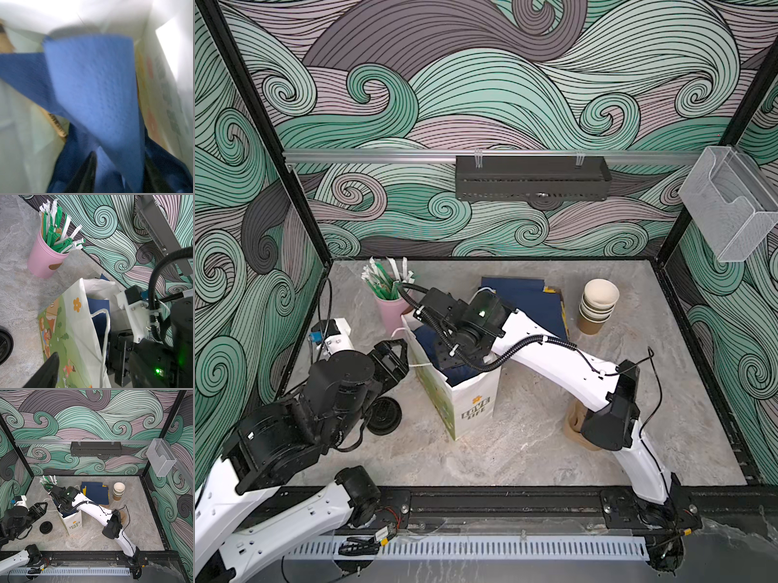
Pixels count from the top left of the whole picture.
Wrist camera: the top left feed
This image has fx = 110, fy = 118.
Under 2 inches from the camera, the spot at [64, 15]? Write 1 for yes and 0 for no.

0

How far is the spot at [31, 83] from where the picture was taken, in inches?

roughly 3.4 inches

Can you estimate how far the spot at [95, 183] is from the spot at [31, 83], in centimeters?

roughly 8.5 centimeters

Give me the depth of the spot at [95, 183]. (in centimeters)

roughly 8.7 centimeters

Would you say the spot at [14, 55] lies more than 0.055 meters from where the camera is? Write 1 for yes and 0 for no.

1

